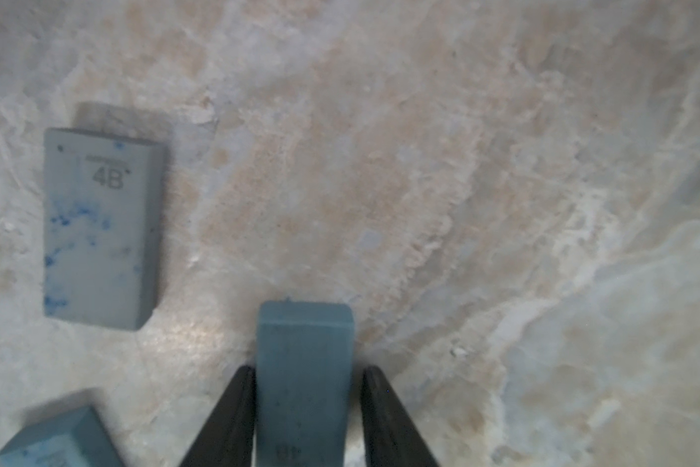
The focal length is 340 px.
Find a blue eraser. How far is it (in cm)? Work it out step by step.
Position in the image: (305, 333)
Opposite edges: (256, 387), (349, 392)
Size in pixels = √((349 - 256)² + (392 - 387)²) = 93 px
True size ≈ 2.4 cm
Depth = focal length × true size / size in pixels = 340 × 2.4 / 93 = 8.8 cm
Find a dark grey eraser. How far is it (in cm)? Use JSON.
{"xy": [102, 171], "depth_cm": 7.8}
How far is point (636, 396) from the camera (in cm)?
9.7
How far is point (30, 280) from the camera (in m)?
0.093
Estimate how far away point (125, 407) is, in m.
0.100
